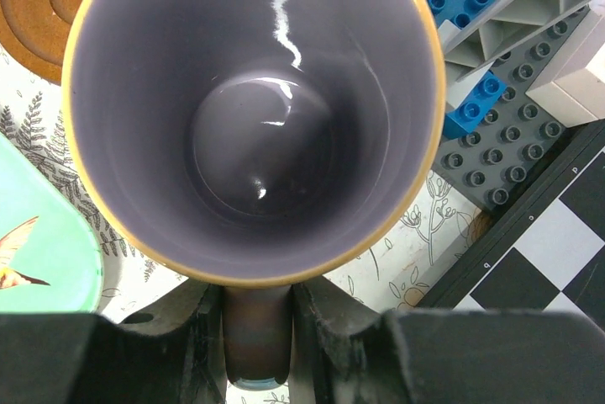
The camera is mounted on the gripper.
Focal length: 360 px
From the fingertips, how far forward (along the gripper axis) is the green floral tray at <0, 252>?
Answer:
Around 0.029 metres
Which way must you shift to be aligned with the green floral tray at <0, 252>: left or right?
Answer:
Left
